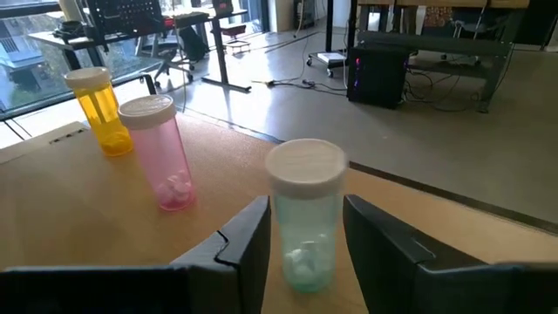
width of the pink bottle located at (x=166, y=166):
0.024 m
gripper opening for the orange bottle located at (x=99, y=110):
0.023 m
the orange bottle located at (x=99, y=110) real-world length:
0.066 m
the pink bottle located at (x=166, y=166) len:
0.065 m
more distant of the pink bottle located at (x=166, y=166) / the teal bottle located at (x=304, y=228):
The pink bottle
depth to the orange bottle located at (x=99, y=110):
0.199 m
